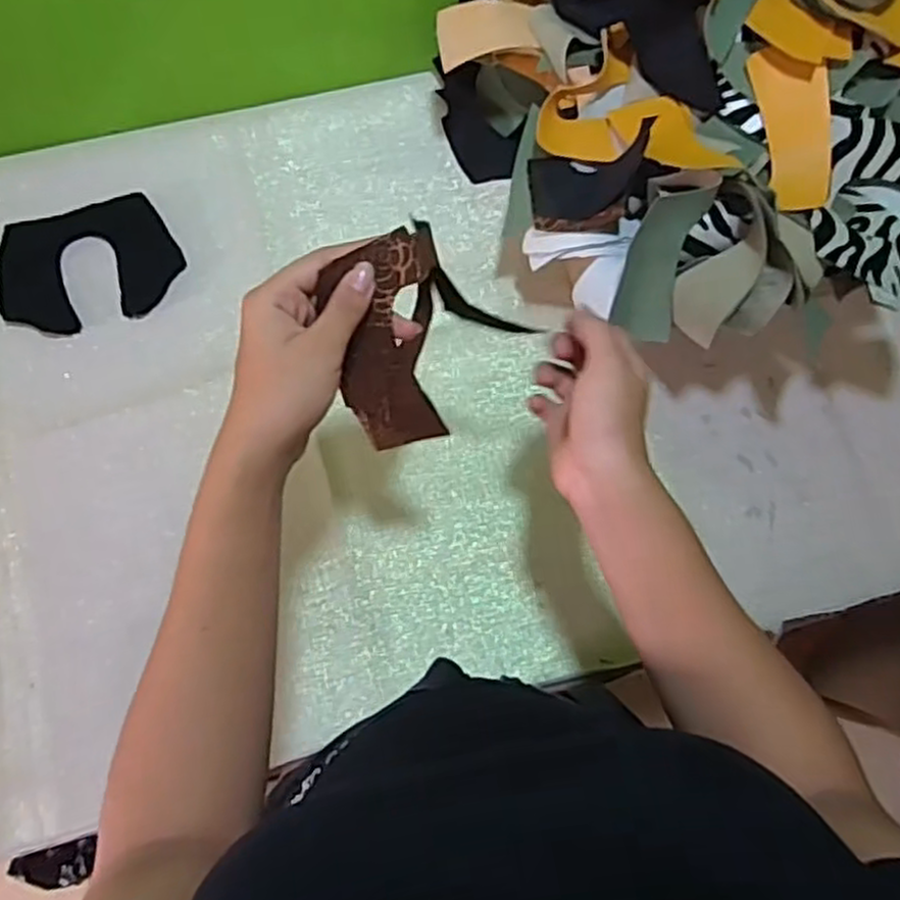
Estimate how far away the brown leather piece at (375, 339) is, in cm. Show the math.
Edges: (368, 241), (401, 447)
True size ≈ 11.5 cm
Size in the image = √((401 - 368)² + (447 - 241)²) = 209 px
Focal length ≈ 760 px
Distance = focal length · true size / size in the image = 760 · 11.5 / 209 = 41.8 cm
